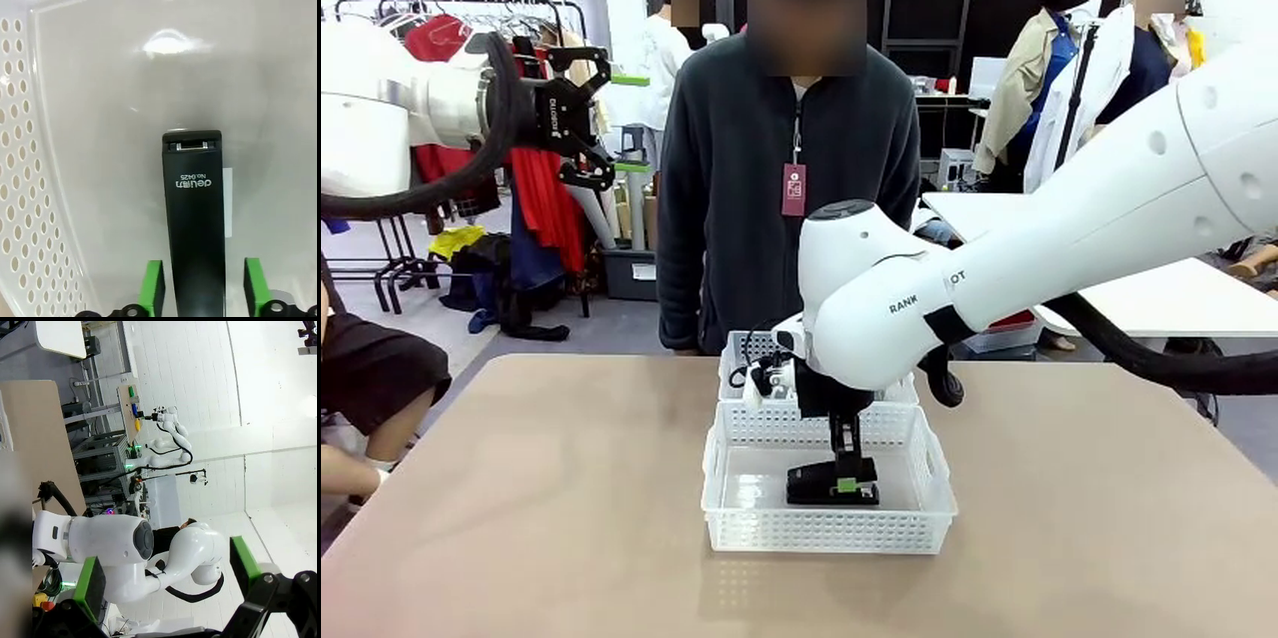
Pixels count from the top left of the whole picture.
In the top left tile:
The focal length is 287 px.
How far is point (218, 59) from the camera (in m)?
0.140
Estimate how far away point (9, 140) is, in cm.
12.2
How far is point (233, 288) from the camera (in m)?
0.212
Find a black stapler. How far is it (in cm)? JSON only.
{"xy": [195, 236], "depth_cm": 13.4}
